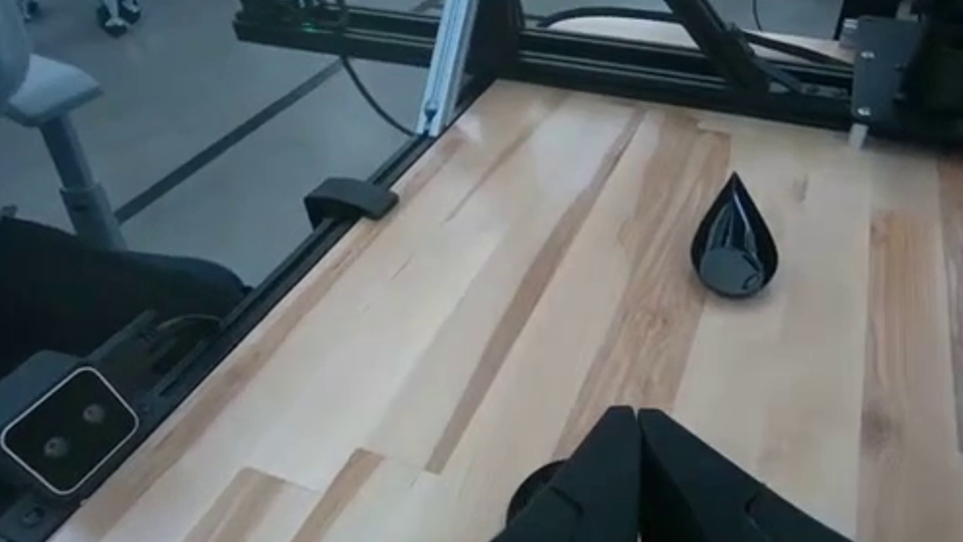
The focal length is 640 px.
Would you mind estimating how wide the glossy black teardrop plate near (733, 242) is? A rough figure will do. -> 5 centimeters
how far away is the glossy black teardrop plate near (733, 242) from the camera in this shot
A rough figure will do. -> 38 centimeters
